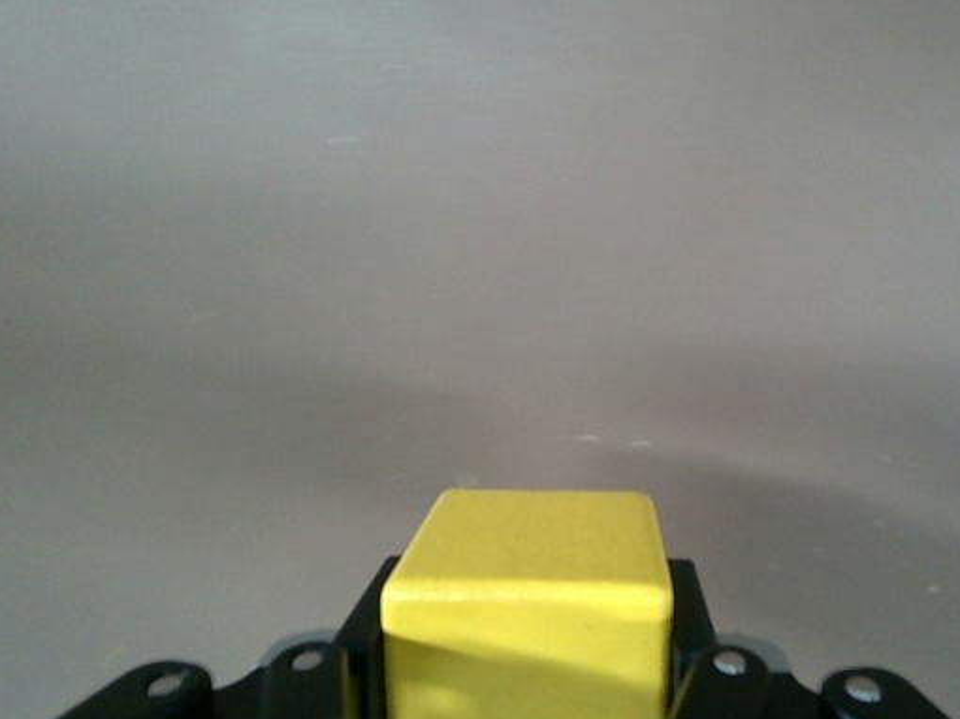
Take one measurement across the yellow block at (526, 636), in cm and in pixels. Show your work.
True size ≈ 4.8 cm
Opposite edges: (386, 636), (669, 636)
Size in the image = 669 - 386 = 283 px
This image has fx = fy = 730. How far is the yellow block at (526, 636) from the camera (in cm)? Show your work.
Depth = focal length · true size / size in the image = 730 · 4.8 / 283 = 12.4 cm
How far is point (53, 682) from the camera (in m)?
0.337
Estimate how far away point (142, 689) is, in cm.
10.5
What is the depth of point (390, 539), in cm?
30.6
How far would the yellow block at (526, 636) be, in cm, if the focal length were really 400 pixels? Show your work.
Depth = focal length · true size / size in the image = 400 · 4.8 / 283 = 6.8 cm
